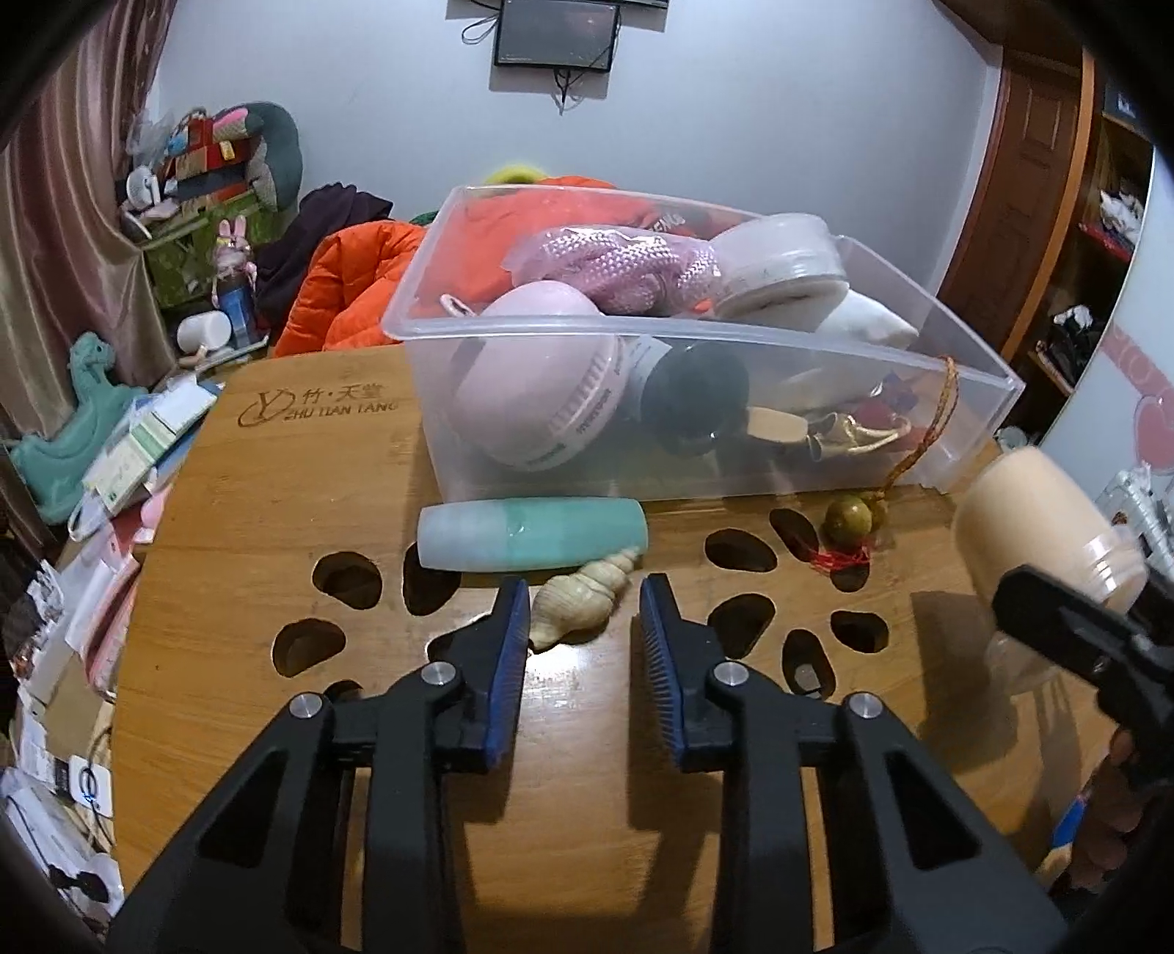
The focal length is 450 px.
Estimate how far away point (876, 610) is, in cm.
13.9
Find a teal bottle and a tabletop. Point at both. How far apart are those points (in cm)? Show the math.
Teal bottle: at (532, 532), depth ≈ 13.3 cm
Tabletop: at (257, 514), depth ≈ 13.7 cm
Difference across the image ≈ 10.9 cm
Depth difference = 13.7 - 13.3 = 0.4 cm
Total distance = √(difference across the image² + depth difference²) = √(10.9² + 0.4²) = 10.9 cm
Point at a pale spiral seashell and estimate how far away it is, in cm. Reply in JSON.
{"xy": [580, 598], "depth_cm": 12.1}
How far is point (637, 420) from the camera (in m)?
0.128
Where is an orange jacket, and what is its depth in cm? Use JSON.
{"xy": [345, 293], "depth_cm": 34.8}
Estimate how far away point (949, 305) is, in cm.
166.8
